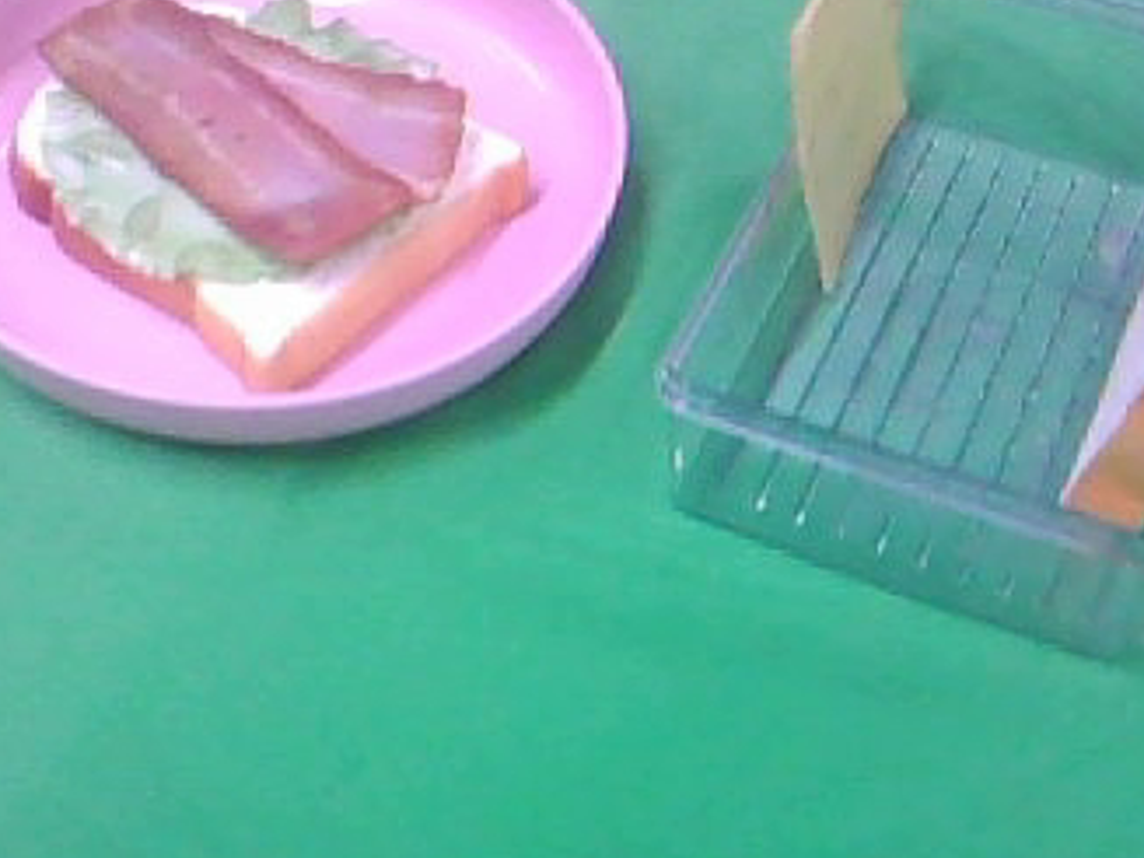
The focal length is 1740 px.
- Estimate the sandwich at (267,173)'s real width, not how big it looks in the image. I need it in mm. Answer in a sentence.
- The real width of the sandwich at (267,173) is roughly 133 mm.
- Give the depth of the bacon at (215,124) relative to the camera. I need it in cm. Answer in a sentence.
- The distance between the lens and the bacon at (215,124) is 48.9 cm.
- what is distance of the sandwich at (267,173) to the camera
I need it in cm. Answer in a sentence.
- From where the picture was taken, the sandwich at (267,173) is about 47.8 cm away.
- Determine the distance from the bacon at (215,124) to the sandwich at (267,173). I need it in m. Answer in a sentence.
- Between the bacon at (215,124) and the sandwich at (267,173), the distance is 0.025 m.
